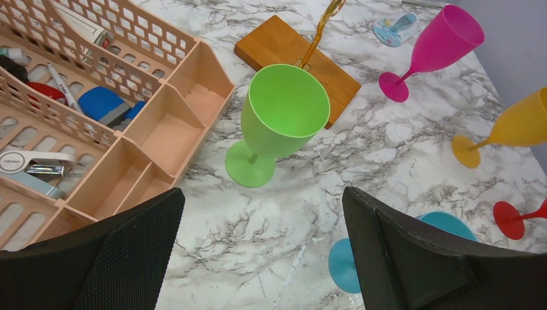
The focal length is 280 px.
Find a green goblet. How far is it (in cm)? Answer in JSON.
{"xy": [286, 113], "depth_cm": 33.2}
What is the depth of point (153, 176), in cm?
33.6
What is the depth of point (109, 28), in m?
0.403
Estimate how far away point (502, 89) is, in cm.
73.3
